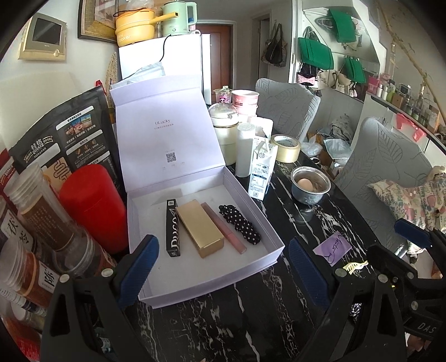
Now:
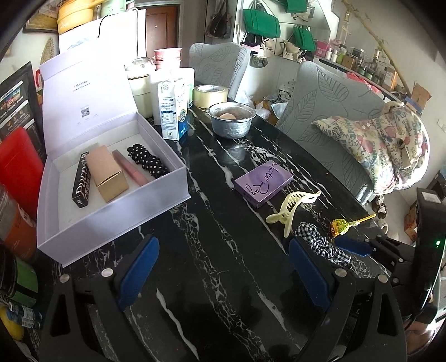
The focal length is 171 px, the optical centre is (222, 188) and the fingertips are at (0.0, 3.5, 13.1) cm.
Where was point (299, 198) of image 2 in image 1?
[353, 267]
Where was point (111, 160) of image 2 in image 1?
[208, 220]
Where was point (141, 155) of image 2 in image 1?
[235, 218]
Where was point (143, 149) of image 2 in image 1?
[237, 213]
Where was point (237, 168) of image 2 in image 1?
[311, 237]
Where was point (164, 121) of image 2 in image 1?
[253, 183]
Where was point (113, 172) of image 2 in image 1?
[216, 237]
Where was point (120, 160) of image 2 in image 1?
[213, 217]
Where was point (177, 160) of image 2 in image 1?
[272, 232]
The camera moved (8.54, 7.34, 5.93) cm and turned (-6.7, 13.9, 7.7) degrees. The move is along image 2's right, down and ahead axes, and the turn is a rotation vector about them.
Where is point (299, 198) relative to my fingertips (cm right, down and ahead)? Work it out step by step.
Same point in image 1: (353, 267)
Lens distortion: too large to triangulate
Depth by eye ≈ 23.3 cm
Right of the camera ≈ 11.4 cm
Down from the camera ≈ 1.5 cm
From the fingertips = (right, down, depth) - fingertips = (11.4, 1.5, 23.3) - (0.0, 3.5, 13.1) = (11.4, -2.0, 10.2) cm
Between the fingers? no
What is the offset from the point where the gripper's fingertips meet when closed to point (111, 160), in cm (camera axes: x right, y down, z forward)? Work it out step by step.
Same point in image 1: (208, 220)
Lens distortion: too large to triangulate
Depth by eye ≈ 21.9 cm
Right of the camera ≈ -16.8 cm
Down from the camera ≈ -4.2 cm
From the fingertips = (right, down, depth) - fingertips = (-16.8, -4.2, 21.9) - (0.0, 3.5, 13.1) = (-16.8, -7.7, 8.8) cm
Between the fingers? no
